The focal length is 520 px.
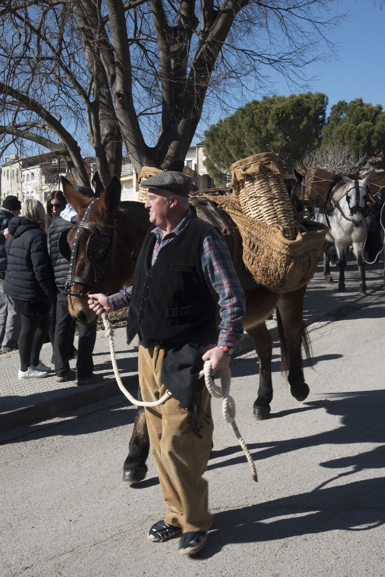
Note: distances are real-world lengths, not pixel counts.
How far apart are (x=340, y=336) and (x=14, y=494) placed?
5.60 metres

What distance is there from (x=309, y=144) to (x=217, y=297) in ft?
106

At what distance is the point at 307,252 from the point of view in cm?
420

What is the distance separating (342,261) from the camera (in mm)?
11875

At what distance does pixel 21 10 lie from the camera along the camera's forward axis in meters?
8.93

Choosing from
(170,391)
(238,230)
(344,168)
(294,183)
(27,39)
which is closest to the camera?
(170,391)

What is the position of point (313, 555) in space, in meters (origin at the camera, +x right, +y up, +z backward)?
(0.63, -1.38, -2.70)

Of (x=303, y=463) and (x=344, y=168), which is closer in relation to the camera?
(x=303, y=463)

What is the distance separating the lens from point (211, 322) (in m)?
2.78

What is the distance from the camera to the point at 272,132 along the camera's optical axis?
32125mm

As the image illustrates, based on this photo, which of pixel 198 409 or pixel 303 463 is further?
pixel 303 463

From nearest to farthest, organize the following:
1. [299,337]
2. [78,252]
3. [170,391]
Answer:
[170,391] → [78,252] → [299,337]

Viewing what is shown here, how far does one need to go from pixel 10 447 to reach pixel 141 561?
7.30 feet

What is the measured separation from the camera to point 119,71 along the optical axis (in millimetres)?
8203

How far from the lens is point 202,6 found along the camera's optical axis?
358 inches

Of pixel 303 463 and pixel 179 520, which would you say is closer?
pixel 179 520

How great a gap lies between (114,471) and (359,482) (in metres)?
1.74

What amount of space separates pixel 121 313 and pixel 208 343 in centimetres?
744

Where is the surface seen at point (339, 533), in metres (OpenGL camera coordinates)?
(0.81, -1.35, -2.88)

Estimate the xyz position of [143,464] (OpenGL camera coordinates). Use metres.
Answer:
(-0.34, -1.22, -3.62)

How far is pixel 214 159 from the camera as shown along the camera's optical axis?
36688mm

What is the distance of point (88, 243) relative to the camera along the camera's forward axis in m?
3.26

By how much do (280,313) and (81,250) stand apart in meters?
2.34
